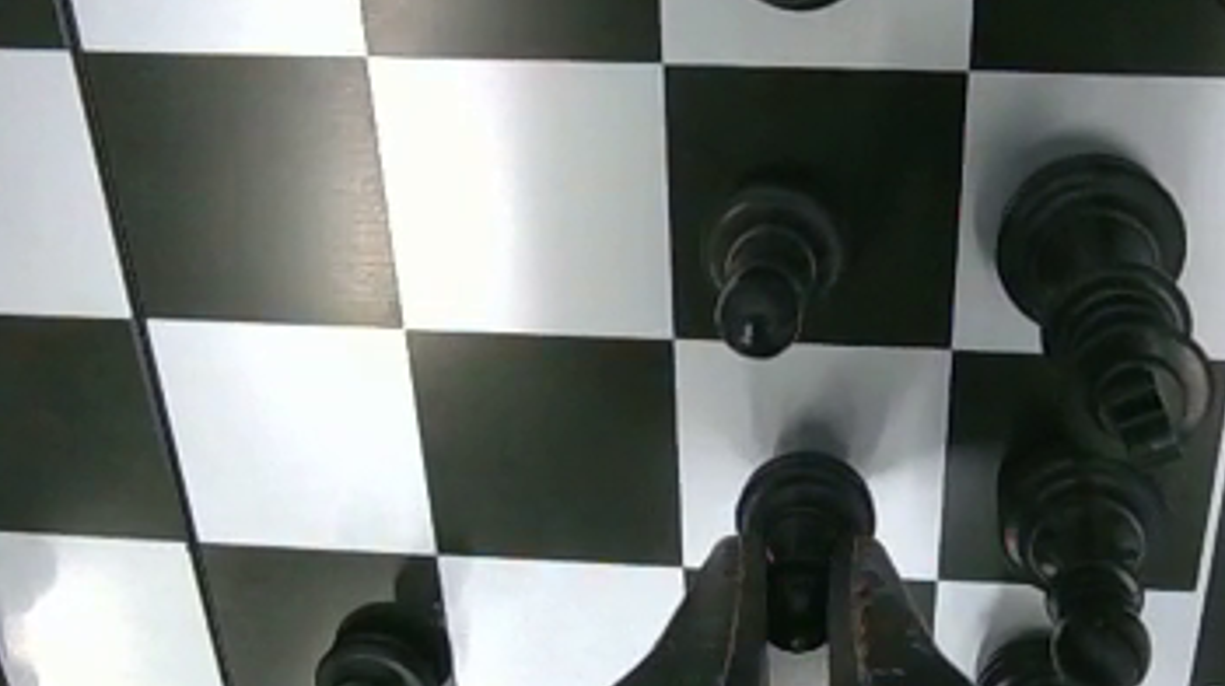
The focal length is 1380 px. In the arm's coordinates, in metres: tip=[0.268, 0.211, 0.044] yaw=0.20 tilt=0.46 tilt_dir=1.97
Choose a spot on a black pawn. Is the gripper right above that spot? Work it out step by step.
Black pawn: pixel (803, 505)
Where the gripper would land: (792, 581)
Error right in the picture ≈ 0.001 m
Error up in the picture ≈ 0.005 m
Picture right, in the arm's axes = (cos(yaw), sin(yaw)) = (cos(0.20), sin(0.20)) = (0.980, 0.199)
Picture up, in the arm's axes = (-sin(yaw), cos(yaw)) = (-0.199, 0.980)
Move = error right × picture right + error up × picture up = 0.001 × (0.980, 0.199) + 0.005 × (-0.199, 0.980) = (0.000, 0.005) m
Goal = tip + move = (0.268, 0.211) + (0.000, 0.005) = (0.268, 0.216) m
Distance to move = √(0.000² + 0.005²) = 0.005 m
Lined up (within 0.02 m)? 0.005 < 0.02, so yes
